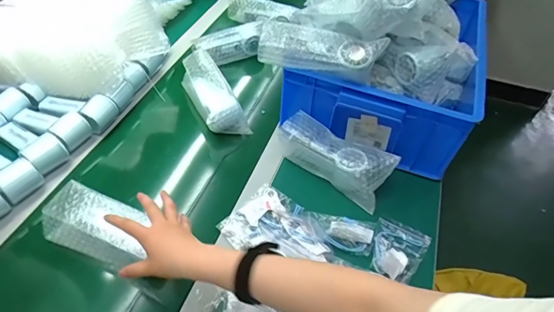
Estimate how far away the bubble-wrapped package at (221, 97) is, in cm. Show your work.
Endpoints: (196, 49), (247, 135)
Actual size ≈ 20.9 cm
Size in pixels = sqrt((247 - 196)^2 + (135 - 49)^2) = 100 px
Focal length ≈ 390 px
Depth = focal length * actual size / size in pixels = 390 * 20.9 / 100 = 81.5 cm
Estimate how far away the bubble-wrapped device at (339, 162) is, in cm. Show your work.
Endpoints: (278, 128), (383, 182)
Actual size ≈ 21.7 cm
Size in pixels = sqrt((383 - 278)^2 + (182 - 128)^2) = 118 px
Depth = focal length * actual size / size in pixels = 390 * 21.7 / 118 = 71.7 cm
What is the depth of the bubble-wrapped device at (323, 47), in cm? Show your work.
Endpoints: (258, 41), (376, 59)
Actual size ≈ 20.0 cm
Size in pixels = sqrt((376 - 258)^2 + (59 - 41)^2) = 119 px
Depth = focal length * actual size / size in pixels = 390 * 20.0 / 119 = 65.5 cm
